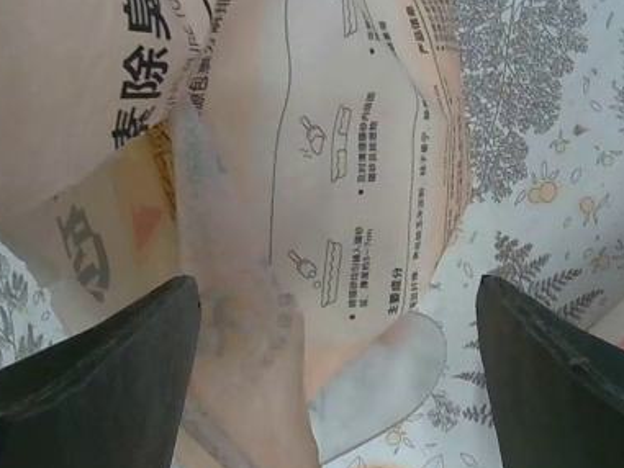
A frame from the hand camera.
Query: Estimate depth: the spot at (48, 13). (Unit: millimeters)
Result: The depth is 114 mm.
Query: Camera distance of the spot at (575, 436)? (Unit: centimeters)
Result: 8.8 cm from the camera.
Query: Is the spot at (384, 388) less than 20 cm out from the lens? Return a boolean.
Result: false
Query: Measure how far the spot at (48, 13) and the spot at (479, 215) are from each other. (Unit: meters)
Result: They're about 0.266 m apart.
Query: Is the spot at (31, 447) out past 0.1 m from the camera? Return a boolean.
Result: false
